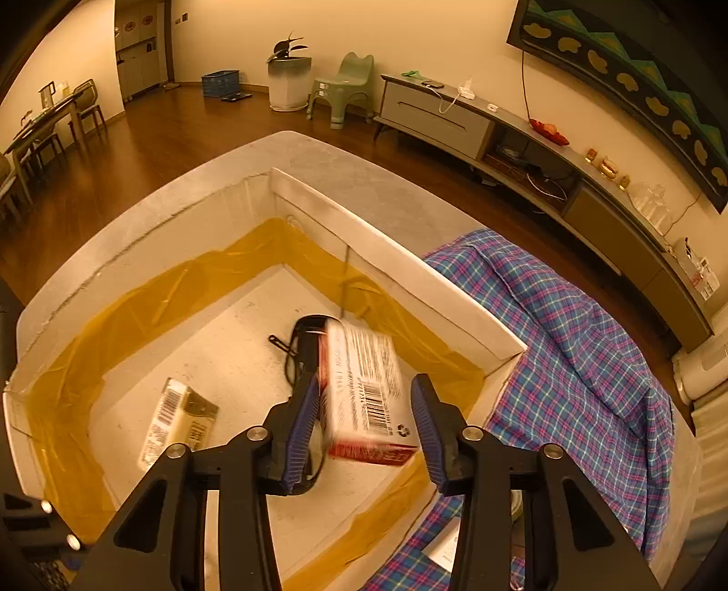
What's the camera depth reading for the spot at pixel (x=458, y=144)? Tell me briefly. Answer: Along the camera's viewing axis, the spot at pixel (x=458, y=144) is 114.8 centimeters out.
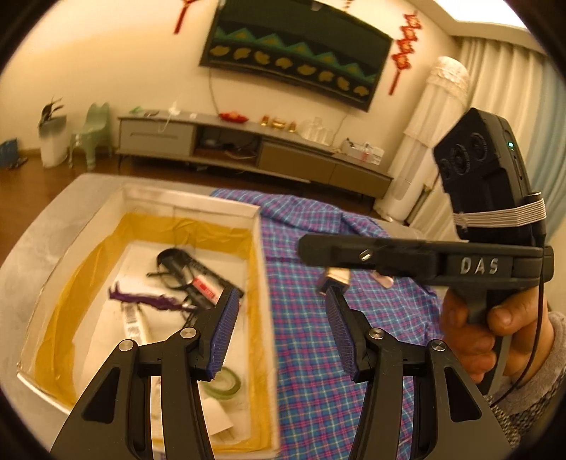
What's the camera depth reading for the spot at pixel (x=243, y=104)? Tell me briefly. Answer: Along the camera's viewing axis, the spot at pixel (x=243, y=104) is 149.6 centimeters out.
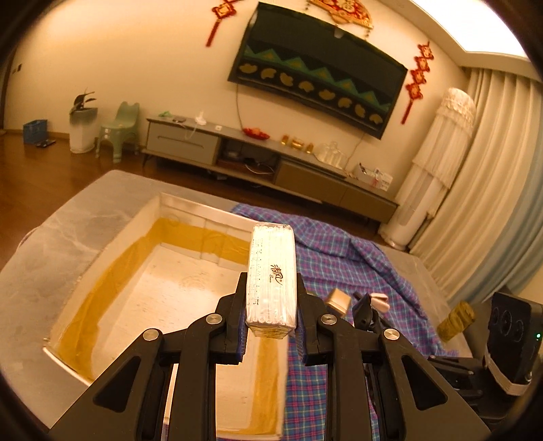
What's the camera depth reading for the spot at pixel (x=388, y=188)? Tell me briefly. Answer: Along the camera's viewing axis, the spot at pixel (x=388, y=188) is 192.9 centimeters out.
